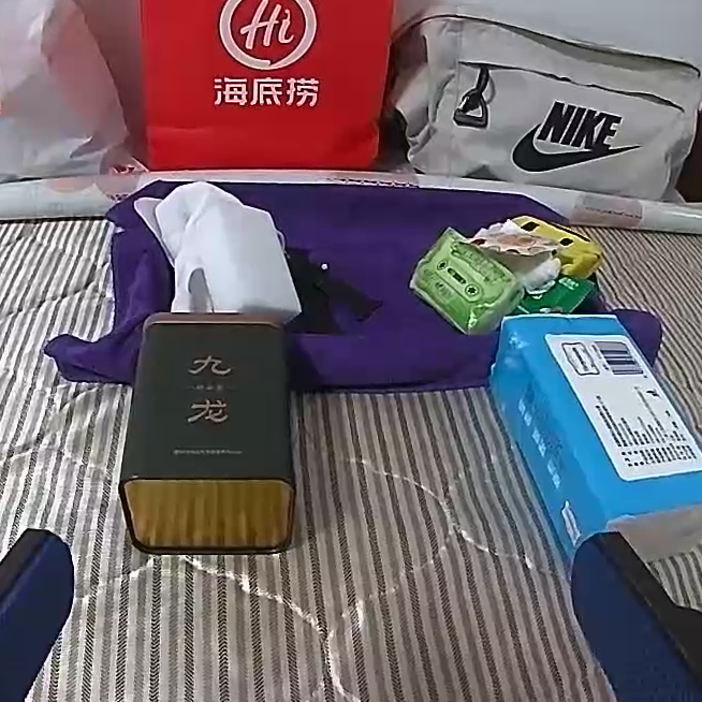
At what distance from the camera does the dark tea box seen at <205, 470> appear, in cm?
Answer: 29 cm
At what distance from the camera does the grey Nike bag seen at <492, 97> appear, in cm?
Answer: 59 cm
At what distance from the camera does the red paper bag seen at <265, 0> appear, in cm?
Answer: 52 cm
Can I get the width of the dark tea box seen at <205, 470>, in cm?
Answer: 8 cm
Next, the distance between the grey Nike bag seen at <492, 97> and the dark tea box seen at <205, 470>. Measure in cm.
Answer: 48 cm
